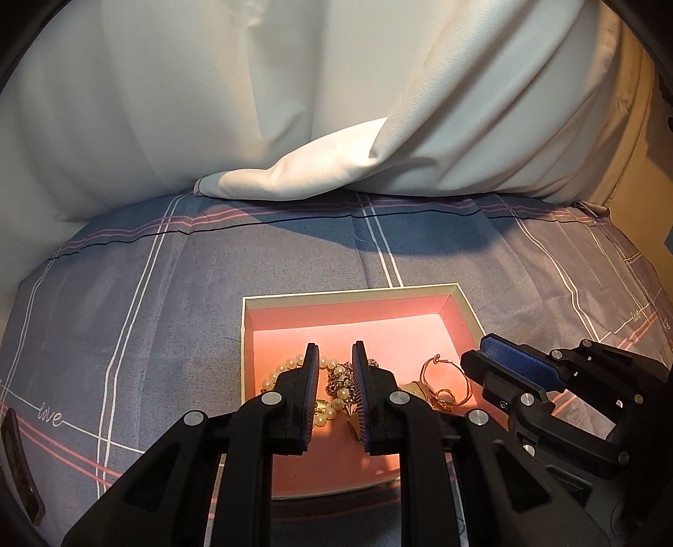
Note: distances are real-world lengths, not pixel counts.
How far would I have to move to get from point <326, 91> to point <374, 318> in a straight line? Roughly 10.5 inches in a straight line.
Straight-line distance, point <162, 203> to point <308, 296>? I'd say 13.7 inches.
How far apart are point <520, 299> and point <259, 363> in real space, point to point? Around 12.5 inches, point to point.
